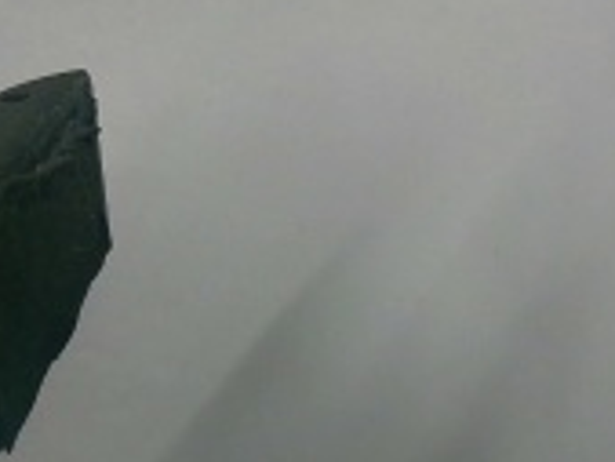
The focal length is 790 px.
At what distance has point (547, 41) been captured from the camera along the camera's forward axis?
16.6cm

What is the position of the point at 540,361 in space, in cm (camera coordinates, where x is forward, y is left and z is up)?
(13.2, -3.9, -2.1)

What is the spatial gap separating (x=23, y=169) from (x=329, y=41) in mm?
95

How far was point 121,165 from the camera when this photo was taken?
14.9cm

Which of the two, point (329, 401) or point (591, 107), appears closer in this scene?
point (329, 401)

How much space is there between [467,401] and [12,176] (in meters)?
0.080

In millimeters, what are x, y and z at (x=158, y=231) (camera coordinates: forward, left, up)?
(143, 27, 0)

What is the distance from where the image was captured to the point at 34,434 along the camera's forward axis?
0.412 feet

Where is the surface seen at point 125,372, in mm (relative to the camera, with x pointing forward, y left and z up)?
(130, 29, -23)

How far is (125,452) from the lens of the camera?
0.409 feet

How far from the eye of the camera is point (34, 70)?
6.30 inches

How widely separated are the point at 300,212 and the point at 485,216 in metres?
0.034

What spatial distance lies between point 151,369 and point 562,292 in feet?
0.233

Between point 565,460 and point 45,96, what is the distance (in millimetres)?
93

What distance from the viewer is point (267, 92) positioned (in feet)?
0.519

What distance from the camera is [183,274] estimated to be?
13.9 centimetres

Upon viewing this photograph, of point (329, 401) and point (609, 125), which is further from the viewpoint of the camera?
point (609, 125)

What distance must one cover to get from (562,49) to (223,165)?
7.7 cm

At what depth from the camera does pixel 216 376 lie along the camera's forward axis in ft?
0.427

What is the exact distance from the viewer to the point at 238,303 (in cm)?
13.6

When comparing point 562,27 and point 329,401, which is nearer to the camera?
point 329,401
